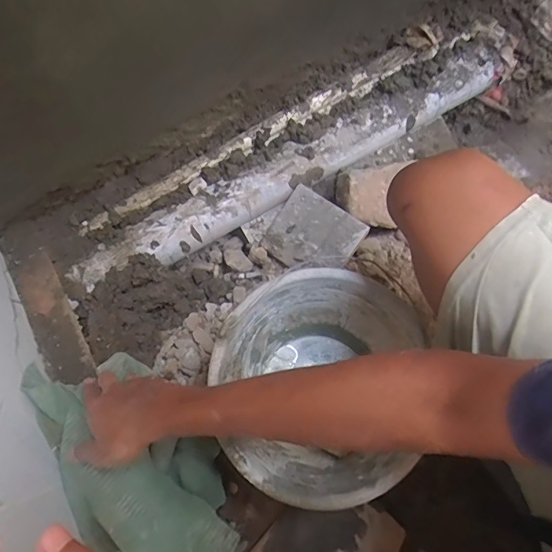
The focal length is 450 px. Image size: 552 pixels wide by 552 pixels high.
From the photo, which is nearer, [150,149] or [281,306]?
[281,306]

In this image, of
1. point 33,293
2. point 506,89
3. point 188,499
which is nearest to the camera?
point 188,499

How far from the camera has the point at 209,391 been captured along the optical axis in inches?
16.73

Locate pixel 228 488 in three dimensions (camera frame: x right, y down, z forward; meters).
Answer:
(-0.064, 0.286, 0.614)

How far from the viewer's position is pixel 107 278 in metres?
0.681

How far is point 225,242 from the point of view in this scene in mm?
787

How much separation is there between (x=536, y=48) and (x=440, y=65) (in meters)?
0.209

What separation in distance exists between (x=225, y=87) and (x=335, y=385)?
0.473 meters

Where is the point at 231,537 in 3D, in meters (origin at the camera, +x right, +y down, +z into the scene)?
(-0.056, 0.332, 0.578)

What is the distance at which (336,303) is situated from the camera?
0.595 metres

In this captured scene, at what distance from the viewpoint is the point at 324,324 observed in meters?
0.647

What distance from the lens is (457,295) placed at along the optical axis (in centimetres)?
40.5

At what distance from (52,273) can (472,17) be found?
798 mm

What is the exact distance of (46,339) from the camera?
2.105 ft

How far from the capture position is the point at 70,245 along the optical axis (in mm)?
682

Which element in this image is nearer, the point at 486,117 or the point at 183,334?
the point at 183,334

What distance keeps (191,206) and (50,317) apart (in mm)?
261

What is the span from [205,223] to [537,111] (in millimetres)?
610

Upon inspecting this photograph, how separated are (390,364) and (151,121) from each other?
48.2 centimetres

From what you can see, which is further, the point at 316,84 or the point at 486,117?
the point at 486,117

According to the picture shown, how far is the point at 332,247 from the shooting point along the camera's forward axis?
0.697m

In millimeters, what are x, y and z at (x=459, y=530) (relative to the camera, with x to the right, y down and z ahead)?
(246, 342, 612)

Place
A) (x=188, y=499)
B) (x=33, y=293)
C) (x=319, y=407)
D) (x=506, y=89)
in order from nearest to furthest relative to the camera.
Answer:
(x=319, y=407) → (x=188, y=499) → (x=33, y=293) → (x=506, y=89)
